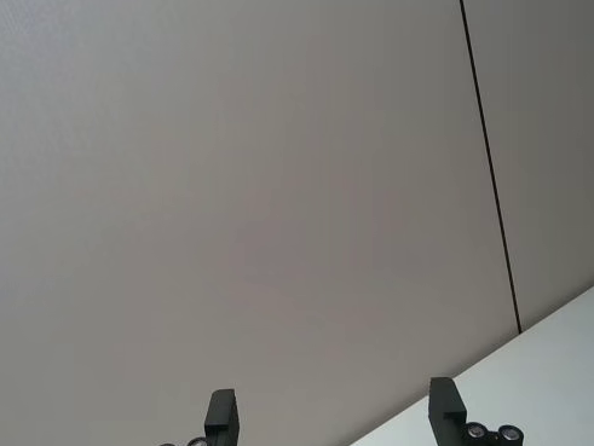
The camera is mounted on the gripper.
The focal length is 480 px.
- the camera and the surface at 326,221 less than 86 centimeters apart?
= yes
- Not the pixel distance, the real one: how far is the surface at 326,221 from the surface at 392,97? I need it in centimeters. Just the number.
= 12.3
- What depth would a depth sensor at the camera report for the surface at 589,355? I need it in centimeters. Just the number.
= 43.9
- Order the surface at 392,97 and the surface at 104,127 by distance to the camera: which is closest?
= surface at 104,127
- Please determine how far apart the surface at 484,267 and the surface at 242,106 are. I need it in centimeters. Just the number.
= 29.4
